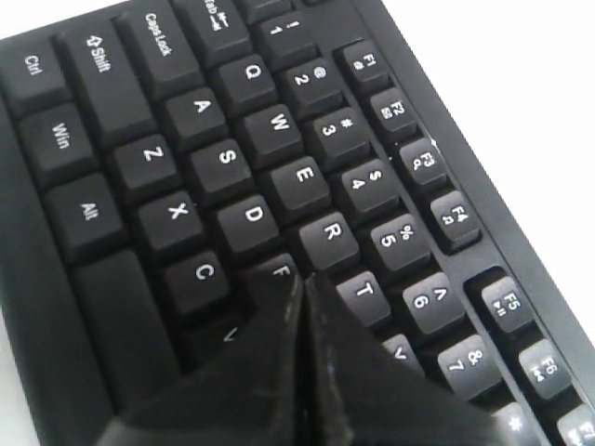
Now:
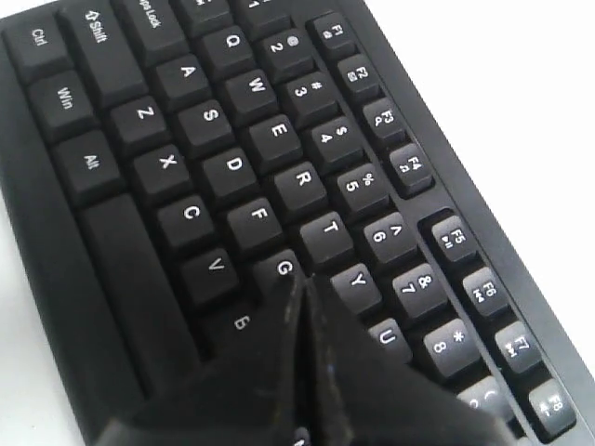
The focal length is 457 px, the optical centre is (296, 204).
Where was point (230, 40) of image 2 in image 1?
[249, 71]
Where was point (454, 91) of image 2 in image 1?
[493, 126]
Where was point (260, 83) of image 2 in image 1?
[283, 120]
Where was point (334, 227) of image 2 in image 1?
[368, 289]
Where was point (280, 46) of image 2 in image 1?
[305, 78]
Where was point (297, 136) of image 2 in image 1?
[325, 180]
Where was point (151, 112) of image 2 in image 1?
[159, 153]
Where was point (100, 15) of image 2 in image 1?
[104, 40]
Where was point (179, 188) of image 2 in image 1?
[191, 242]
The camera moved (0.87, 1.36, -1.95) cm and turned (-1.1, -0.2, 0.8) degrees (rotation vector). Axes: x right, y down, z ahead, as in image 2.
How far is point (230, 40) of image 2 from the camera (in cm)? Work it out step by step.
In image 1: (249, 71)
Lens distortion: small
With the camera's turn undone = (249, 71) rotated by (1.1, 0.2, -0.8) degrees = (248, 62)
Shift in y = 62 − 40 = 22 px
Pixels from centre = 62 − 204 = -142 px
Depth = (focal length × move down − pixels from centre × move ahead) ÷ shift = (457 × 1.36 − (-142) × (-1.95)) ÷ 22 = (621.52 − 276.9) ÷ 22 = 344.62 ÷ 22 = 15.7 cm
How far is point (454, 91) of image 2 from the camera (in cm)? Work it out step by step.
In image 1: (493, 126)
Lens distortion: small
With the camera's turn undone = (493, 126) rotated by (1.1, 0.2, -0.8) degrees = (494, 114)
Shift in x = 494 − 454 = 40 px
Pixels from centre = 494 − 296 = 198 px
Depth = (focal length × move right − pixels from centre × move ahead) ÷ shift = (457 × 0.87 − 198 × (-1.95)) ÷ 40 = (397.59 − (-386.1)) ÷ 40 = 783.69 ÷ 40 = 19.6 cm
